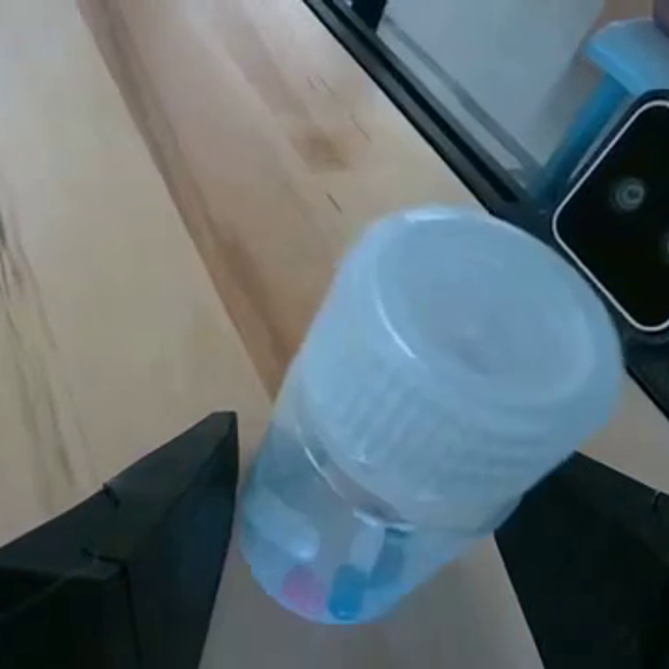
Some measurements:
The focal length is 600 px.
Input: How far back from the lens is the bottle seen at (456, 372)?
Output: 6.3 cm
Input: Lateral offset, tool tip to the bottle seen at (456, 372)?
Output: Right 0.5 cm
